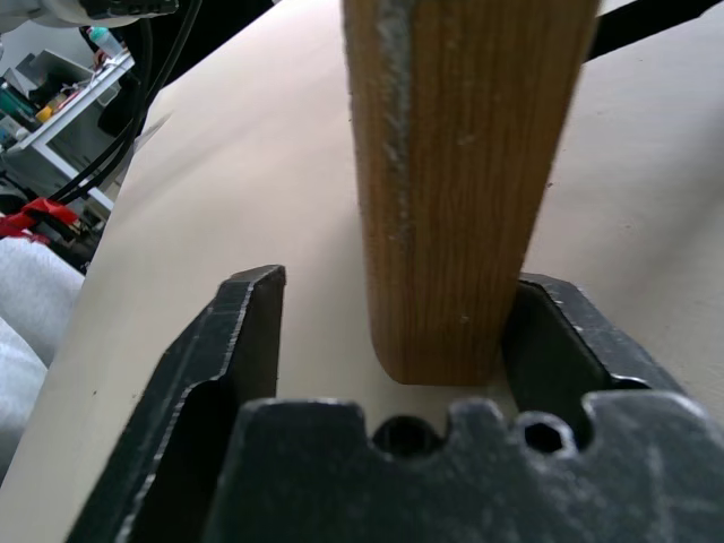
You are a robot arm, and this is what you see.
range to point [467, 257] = 7.2 cm
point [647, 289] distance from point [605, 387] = 4.6 cm
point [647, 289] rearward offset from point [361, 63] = 2.9 cm
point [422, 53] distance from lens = 6.1 cm
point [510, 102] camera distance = 6.3 cm
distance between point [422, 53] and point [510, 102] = 1.4 cm
